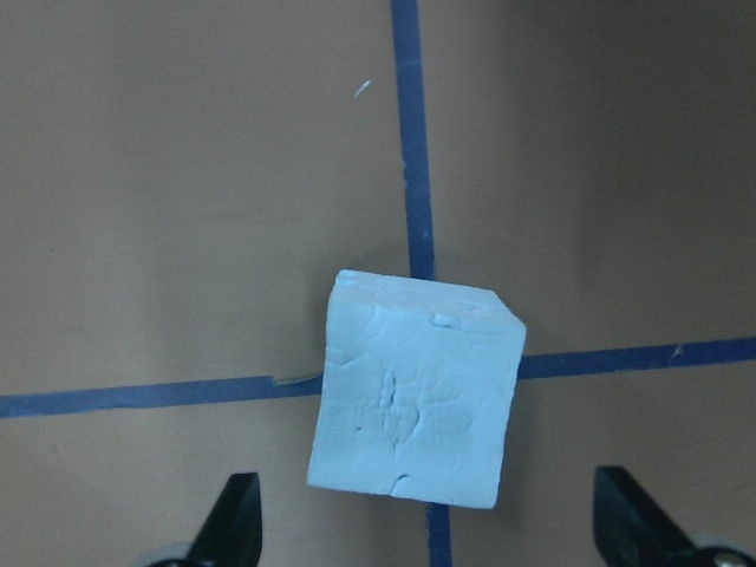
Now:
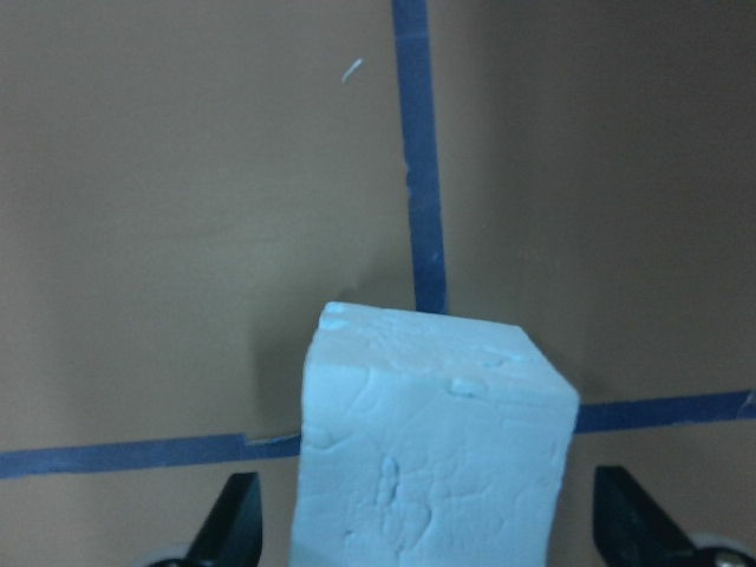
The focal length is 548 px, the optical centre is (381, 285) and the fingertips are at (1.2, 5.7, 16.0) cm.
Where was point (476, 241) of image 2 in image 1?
[458, 223]
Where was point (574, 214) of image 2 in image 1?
[536, 201]
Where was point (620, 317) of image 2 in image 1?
[572, 284]
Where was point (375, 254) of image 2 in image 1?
[378, 232]
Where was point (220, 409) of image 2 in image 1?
[253, 356]
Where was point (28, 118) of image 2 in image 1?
[109, 121]
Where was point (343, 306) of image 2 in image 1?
[353, 272]
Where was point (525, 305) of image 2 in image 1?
[497, 276]
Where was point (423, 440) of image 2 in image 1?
[413, 359]
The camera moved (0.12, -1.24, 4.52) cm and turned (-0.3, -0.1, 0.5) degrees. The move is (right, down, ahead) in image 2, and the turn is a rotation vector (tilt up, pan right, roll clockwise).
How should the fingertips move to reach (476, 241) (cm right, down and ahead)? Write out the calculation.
In image 1: (458, 223)
Lens distortion: small
Without the rotation = (458, 223) rotated by (0.3, 0.1, -0.5) degrees = (458, 219)
Shift in y = 219 - 241 = -22 px
Pixels from centre = 219 - 285 = -66 px
Depth = (focal length * move down - pixels from centre * move ahead) / shift = (548 * (-1.24) - (-66) * 4.52) / (-22) = (-679.52 - (-298.32)) / (-22) = -381.2 / (-22) = 17.3 cm
Right of the camera = (x - centre x) * depth / focal length = (476 - 381) * 17.3 / 548 = 3.0 cm
Down from the camera = (y - centre y) * depth / focal length = (241 - 285) * 17.3 / 548 = -1.4 cm
Offset = (right, down, depth) - fingertips = (3.0, -1.4, 17.3) - (1.2, 5.7, 16.0) = (1.8, -7.1, 1.3) cm
If I closed now, would that point be between the fingertips? no
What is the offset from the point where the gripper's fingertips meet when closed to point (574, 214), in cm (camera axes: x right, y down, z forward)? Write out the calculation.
In image 1: (536, 201)
Lens distortion: small
Without the rotation = (536, 201) rotated by (0.3, 0.1, -0.5) degrees = (536, 197)
Shift in x = 536 - 574 = -38 px
Pixels from centre = 536 - 381 = 155 px
Depth = (focal length * move right - pixels from centre * move ahead) / shift = (548 * 0.12 - 155 * 4.52) / (-38) = (65.76 - 700.6) / (-38) = -634.84 / (-38) = 16.7 cm
Right of the camera = (x - centre x) * depth / focal length = (574 - 381) * 16.7 / 548 = 5.9 cm
Down from the camera = (y - centre y) * depth / focal length = (214 - 285) * 16.7 / 548 = -2.2 cm
Offset = (right, down, depth) - fingertips = (5.9, -2.2, 16.7) - (1.2, 5.7, 16.0) = (4.7, -7.9, 0.7) cm
If I closed now, would that point be between the fingertips? no
